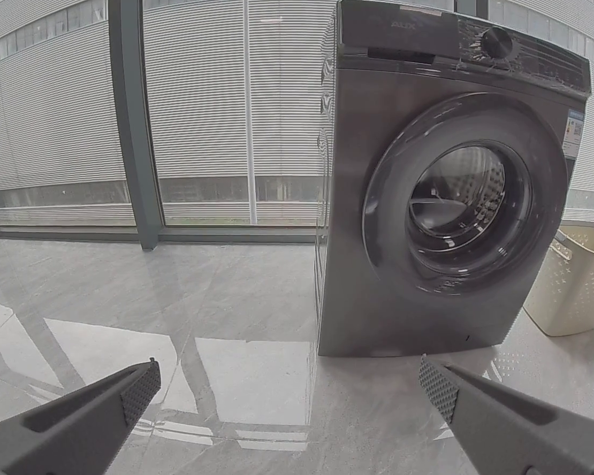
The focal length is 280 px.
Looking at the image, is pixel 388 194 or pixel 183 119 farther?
pixel 183 119

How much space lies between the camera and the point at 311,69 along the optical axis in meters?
1.051

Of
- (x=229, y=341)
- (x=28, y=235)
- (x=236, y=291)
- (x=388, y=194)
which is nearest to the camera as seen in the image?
(x=388, y=194)

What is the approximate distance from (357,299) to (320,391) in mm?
262

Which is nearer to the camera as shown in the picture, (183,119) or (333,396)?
(333,396)

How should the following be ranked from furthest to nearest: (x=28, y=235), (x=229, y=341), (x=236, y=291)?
1. (x=28, y=235)
2. (x=236, y=291)
3. (x=229, y=341)

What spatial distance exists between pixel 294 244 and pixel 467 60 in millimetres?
1072

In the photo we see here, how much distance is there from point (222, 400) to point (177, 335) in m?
0.283

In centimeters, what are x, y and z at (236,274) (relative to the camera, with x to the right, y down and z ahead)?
(-24.8, 15.4, 112.0)

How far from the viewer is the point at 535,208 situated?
0.527 metres

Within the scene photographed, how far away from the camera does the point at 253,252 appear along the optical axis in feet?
4.193

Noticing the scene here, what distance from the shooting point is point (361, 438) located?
54.8 cm

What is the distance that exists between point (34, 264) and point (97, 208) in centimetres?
46.2

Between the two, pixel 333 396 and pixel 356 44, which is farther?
pixel 333 396

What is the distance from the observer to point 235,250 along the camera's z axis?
1.295m

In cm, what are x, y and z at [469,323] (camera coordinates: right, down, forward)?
(47.5, 24.0, 68.3)

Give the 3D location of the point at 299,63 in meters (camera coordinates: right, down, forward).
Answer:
(0.018, -0.730, 1.039)

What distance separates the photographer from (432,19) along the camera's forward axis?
36.3 cm

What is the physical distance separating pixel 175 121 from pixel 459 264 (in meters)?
1.240

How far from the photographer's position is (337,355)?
740 mm

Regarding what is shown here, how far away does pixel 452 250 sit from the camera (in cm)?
64.1

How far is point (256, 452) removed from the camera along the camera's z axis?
0.515 metres

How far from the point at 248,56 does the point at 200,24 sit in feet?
0.840
